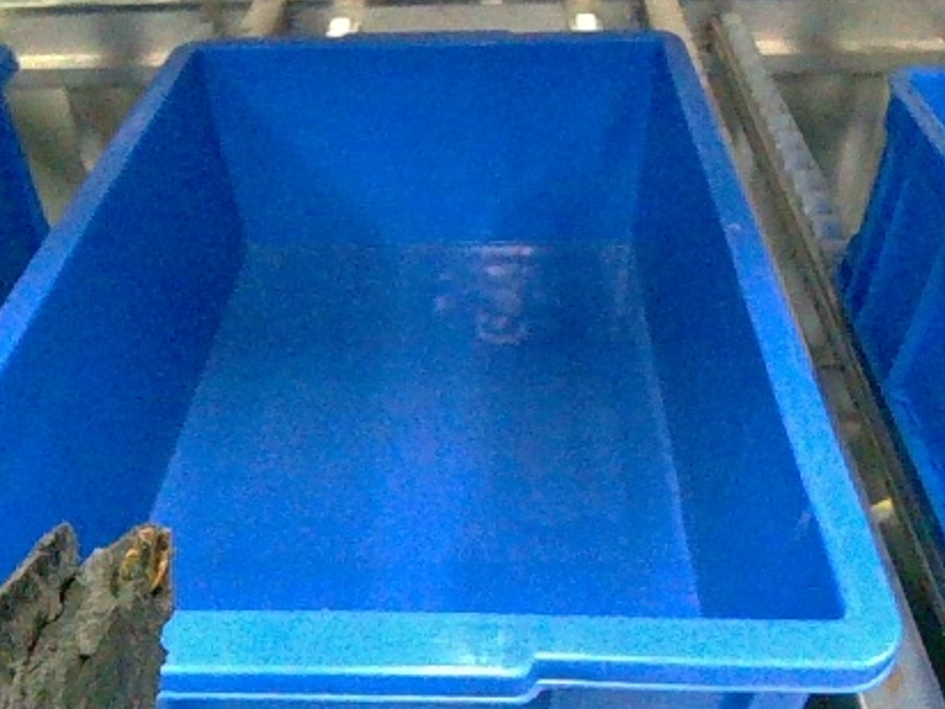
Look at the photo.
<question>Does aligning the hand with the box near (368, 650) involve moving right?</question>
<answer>no</answer>
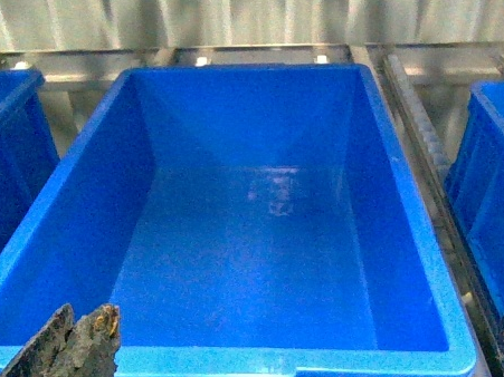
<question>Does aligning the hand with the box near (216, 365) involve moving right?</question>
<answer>no</answer>
